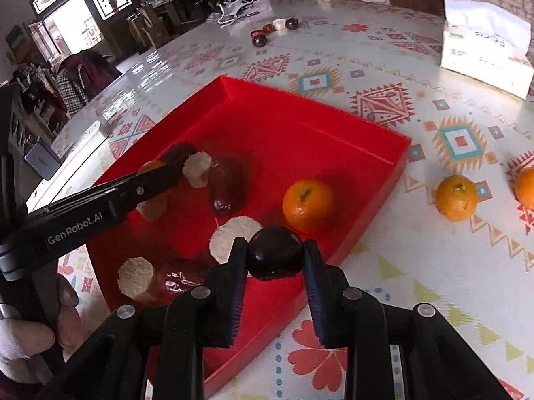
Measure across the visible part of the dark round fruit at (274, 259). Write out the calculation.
True span ~ 2.5 cm
Edge pixels: (270, 227), (277, 278)
Span in the image = sqrt((277 - 270)**2 + (278 - 227)**2) = 51 px
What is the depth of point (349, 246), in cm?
14.7
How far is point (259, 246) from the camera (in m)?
0.112
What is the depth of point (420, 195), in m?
0.165
